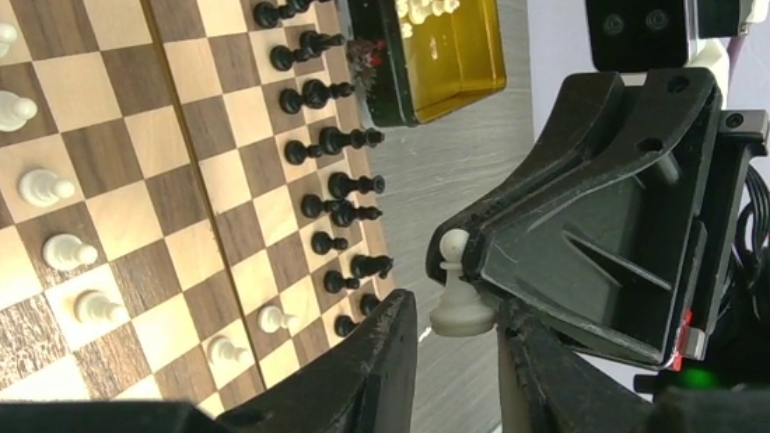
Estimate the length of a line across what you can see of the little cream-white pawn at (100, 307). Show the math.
Physical span: about 2.2 cm
Opposite edges: (74, 306), (125, 308)
Span in pixels = sqrt((125 - 74)^2 + (308 - 306)^2) = 51 px
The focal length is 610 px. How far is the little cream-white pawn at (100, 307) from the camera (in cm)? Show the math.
Distance = focal length * physical span / span in pixels = 610 * 2.2 / 51 = 26.3 cm
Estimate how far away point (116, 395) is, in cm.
28.5
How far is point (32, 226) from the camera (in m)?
0.251
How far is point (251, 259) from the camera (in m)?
0.353
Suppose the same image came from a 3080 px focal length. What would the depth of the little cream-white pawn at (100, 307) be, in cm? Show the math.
Distance = focal length * physical span / span in pixels = 3080 * 2.2 / 51 = 132.9 cm
